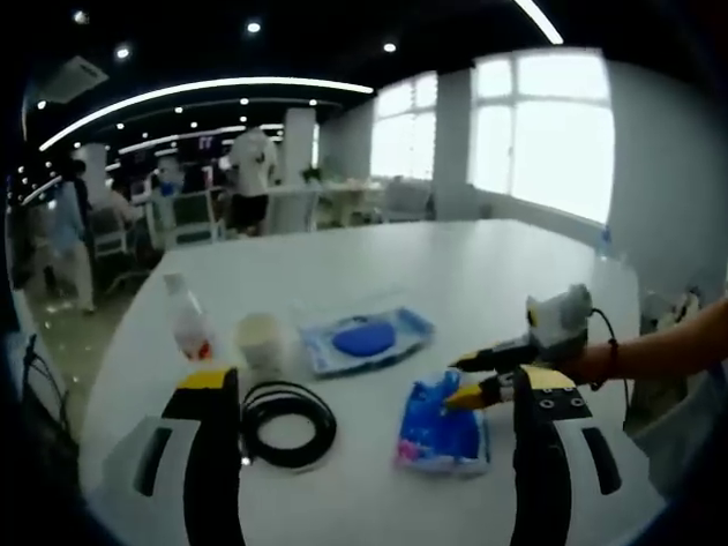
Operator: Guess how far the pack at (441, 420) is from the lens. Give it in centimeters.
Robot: 23.9
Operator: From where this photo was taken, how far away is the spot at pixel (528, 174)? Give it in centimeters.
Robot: 190.1
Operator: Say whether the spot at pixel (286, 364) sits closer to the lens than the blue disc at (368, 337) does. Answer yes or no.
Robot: yes
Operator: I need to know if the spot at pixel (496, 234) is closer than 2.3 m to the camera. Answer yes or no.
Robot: yes
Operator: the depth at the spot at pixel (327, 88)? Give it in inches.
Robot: 162.6
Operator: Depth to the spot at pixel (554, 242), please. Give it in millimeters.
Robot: 1171
